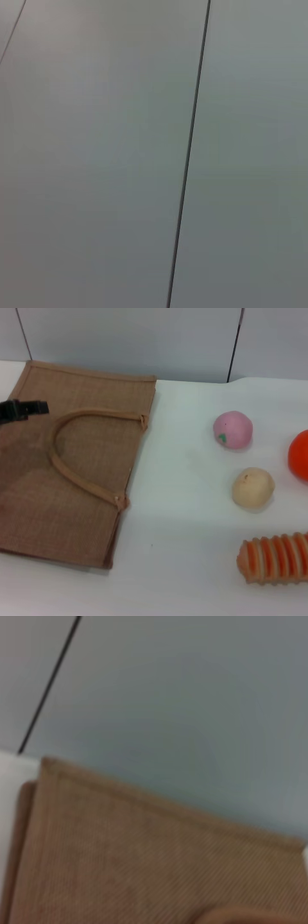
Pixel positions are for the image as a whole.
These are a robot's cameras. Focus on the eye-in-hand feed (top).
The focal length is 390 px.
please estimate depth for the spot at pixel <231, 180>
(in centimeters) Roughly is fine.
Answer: approximately 43 cm
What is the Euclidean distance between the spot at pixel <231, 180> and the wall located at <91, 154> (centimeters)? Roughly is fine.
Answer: approximately 19 cm
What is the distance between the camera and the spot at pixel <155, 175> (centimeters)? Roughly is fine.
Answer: approximately 46 cm
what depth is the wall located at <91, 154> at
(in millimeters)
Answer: approximately 505 mm
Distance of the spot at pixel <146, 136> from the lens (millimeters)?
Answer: approximately 485 mm
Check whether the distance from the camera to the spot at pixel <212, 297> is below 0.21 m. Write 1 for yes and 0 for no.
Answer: 0
